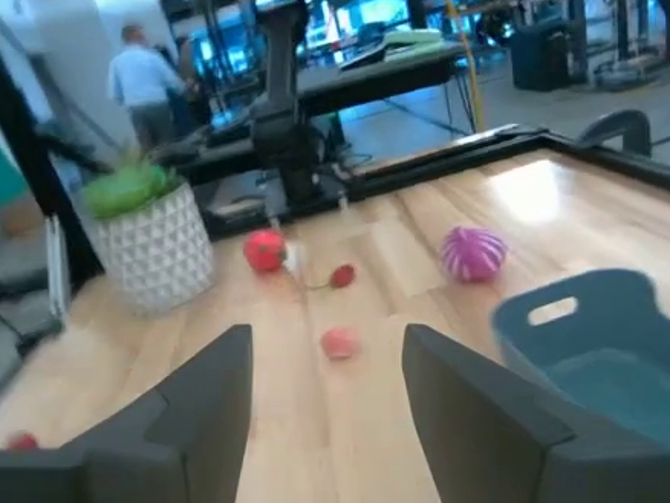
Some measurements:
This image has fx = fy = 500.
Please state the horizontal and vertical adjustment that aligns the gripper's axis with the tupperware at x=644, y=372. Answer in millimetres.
Right by 209 mm; down by 118 mm.
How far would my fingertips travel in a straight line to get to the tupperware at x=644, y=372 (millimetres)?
290 mm.
